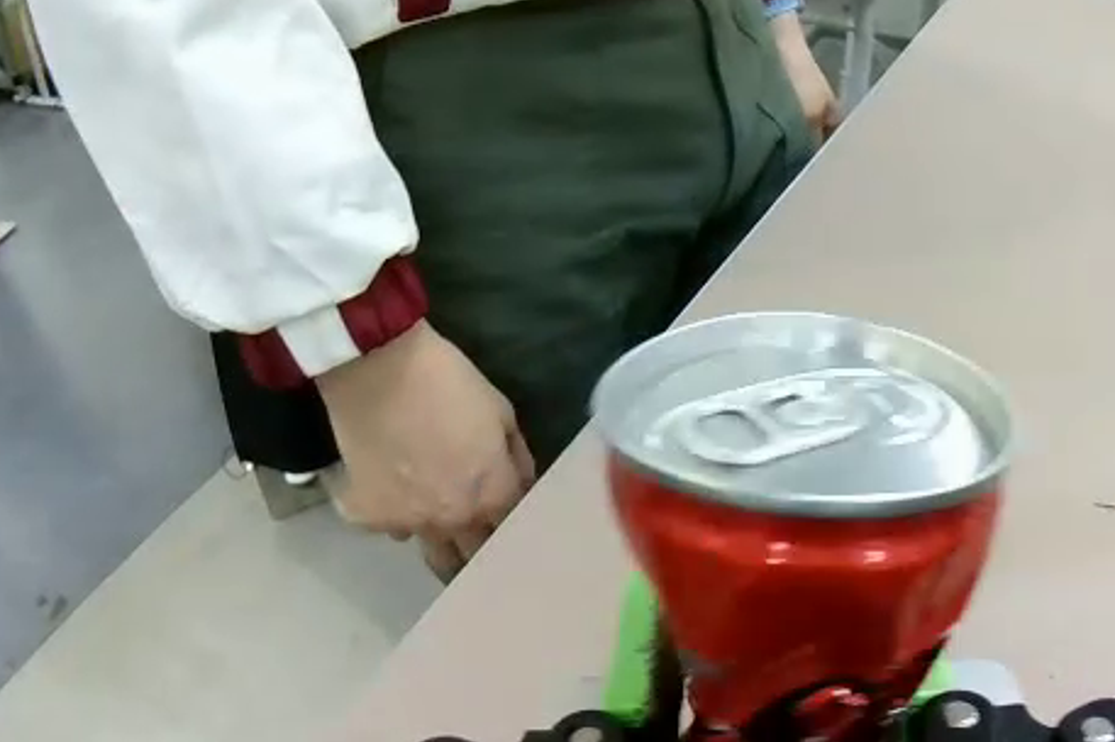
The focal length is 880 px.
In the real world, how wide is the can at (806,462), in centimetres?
approximately 4.3 cm
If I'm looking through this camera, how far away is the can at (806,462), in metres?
approximately 0.097 m
